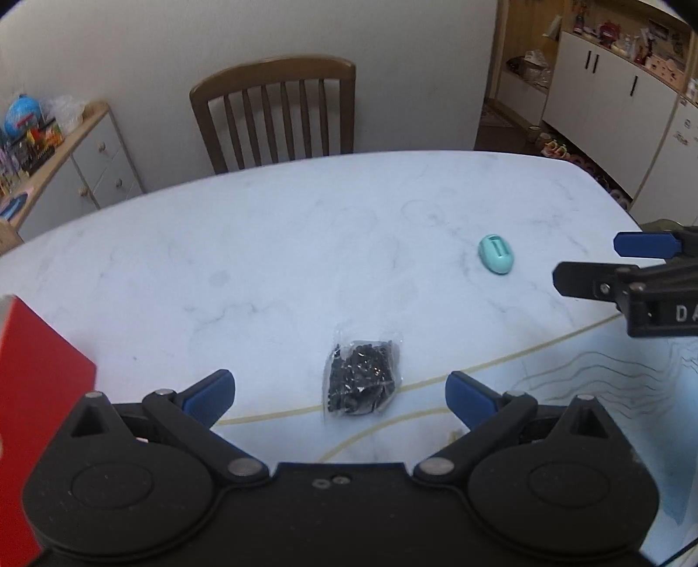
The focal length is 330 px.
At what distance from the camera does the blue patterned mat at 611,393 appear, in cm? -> 19.7
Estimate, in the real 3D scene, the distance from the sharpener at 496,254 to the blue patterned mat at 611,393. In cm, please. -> 16.5
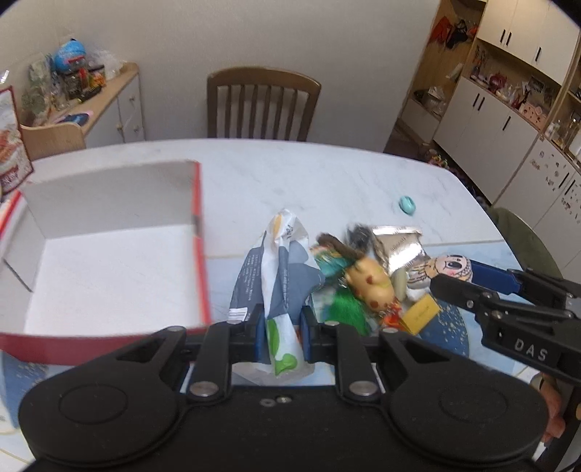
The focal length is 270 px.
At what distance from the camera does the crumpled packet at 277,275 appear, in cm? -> 14.3
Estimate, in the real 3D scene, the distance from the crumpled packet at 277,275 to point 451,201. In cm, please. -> 59.9
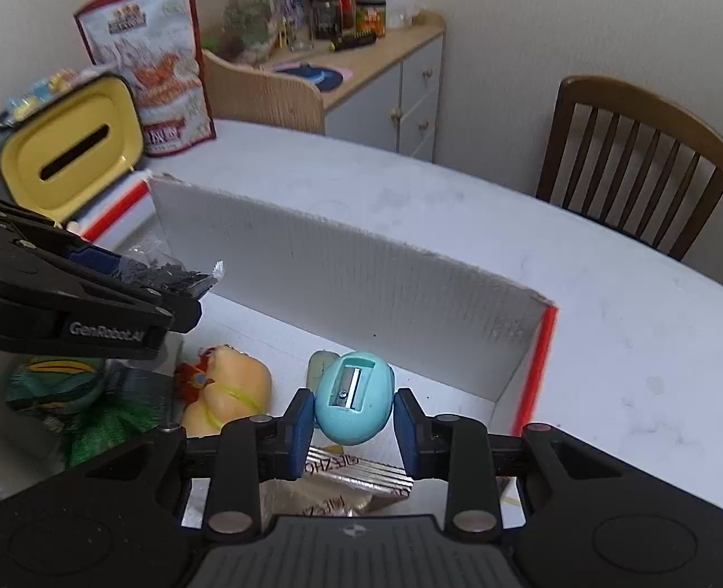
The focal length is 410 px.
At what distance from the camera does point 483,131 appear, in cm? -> 102.2
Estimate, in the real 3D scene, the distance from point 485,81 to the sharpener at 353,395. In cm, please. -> 101.7
